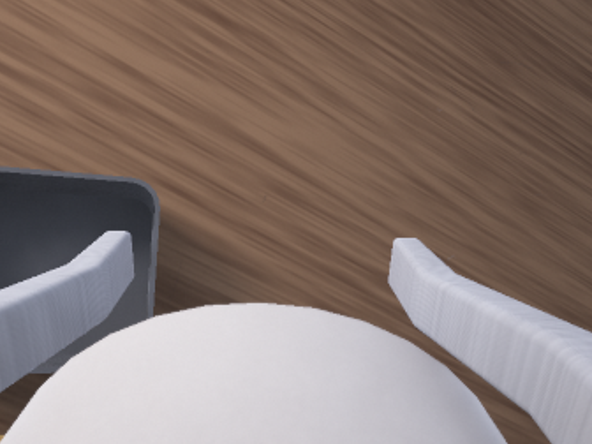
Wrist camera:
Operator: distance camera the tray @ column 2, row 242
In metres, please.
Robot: Its depth is about 0.213 metres.
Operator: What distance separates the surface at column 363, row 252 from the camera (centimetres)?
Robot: About 29.8 centimetres.
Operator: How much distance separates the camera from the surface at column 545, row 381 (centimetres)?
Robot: Depth: 9.4 centimetres.
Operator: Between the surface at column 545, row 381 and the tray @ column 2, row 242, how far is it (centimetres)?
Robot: That's roughly 24.8 centimetres.
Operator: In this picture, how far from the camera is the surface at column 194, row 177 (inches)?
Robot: Looks like 10.3 inches.
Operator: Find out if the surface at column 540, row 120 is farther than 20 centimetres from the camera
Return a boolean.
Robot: true
